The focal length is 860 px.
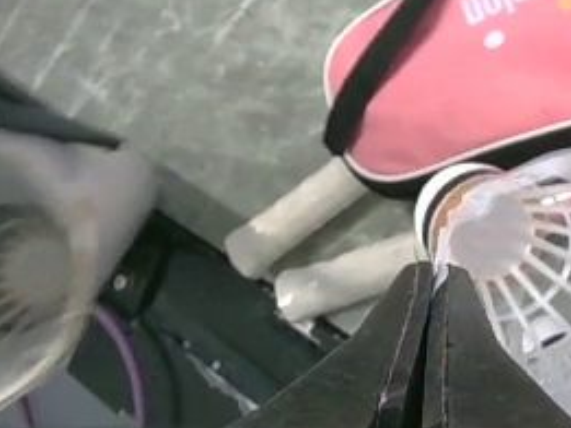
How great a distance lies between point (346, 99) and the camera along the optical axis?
0.437 metres

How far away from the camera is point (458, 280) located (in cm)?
13.2

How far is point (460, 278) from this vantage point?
13.4 cm

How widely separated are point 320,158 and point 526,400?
1.420ft

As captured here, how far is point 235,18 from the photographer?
58.4 cm

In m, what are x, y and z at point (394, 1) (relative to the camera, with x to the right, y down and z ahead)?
(0.056, -0.111, 0.440)

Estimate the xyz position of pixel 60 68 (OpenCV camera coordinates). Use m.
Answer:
(-0.170, -0.114, 0.711)

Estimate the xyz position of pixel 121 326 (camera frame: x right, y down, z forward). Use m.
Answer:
(-0.102, 0.072, 0.591)

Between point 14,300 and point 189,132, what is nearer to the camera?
point 14,300

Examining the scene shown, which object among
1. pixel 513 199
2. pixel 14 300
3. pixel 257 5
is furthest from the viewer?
pixel 257 5

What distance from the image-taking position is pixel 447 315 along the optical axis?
11.5cm

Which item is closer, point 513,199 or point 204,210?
point 513,199

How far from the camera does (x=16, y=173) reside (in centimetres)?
21.6

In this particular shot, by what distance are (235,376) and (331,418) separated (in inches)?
17.76

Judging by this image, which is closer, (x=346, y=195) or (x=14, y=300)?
(x=14, y=300)

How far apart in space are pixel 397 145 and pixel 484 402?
34.1 cm

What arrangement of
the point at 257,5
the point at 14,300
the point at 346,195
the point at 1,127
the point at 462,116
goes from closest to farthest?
the point at 14,300, the point at 1,127, the point at 462,116, the point at 346,195, the point at 257,5

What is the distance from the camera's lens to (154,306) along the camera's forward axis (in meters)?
0.582

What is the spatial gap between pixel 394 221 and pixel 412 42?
0.099 m

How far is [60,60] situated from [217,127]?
0.198m

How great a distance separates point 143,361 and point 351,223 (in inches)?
6.92

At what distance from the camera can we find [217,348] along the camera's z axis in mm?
542

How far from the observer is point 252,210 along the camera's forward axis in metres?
0.545
